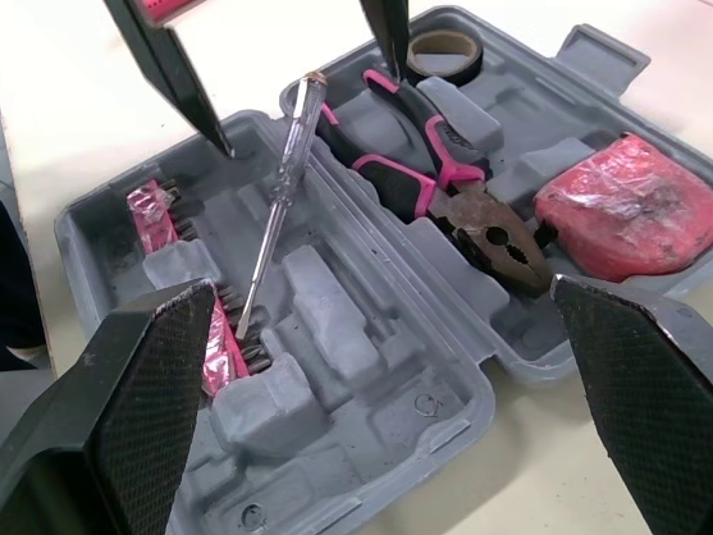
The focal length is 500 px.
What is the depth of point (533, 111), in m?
0.24
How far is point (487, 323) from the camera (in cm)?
17.7
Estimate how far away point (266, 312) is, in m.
0.20
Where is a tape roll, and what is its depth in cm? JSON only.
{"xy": [447, 55], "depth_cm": 27.1}
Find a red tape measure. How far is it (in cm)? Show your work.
Position in the image: (630, 206)
Edges: (585, 159), (683, 269)
Size in the image = √((683 − 585)² + (269 − 159)²) = 147 px
Real size ≈ 5.7 cm
Depth = focal length × real size ÷ size in the image = 500 × 5.7 ÷ 147 = 19.4 cm
